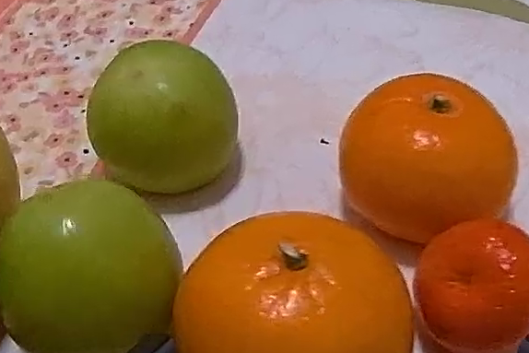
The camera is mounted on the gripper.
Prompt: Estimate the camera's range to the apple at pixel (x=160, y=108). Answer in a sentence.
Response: The apple at pixel (x=160, y=108) sits about 21.5 cm away.

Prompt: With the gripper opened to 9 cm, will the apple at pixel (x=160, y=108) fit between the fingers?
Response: Yes

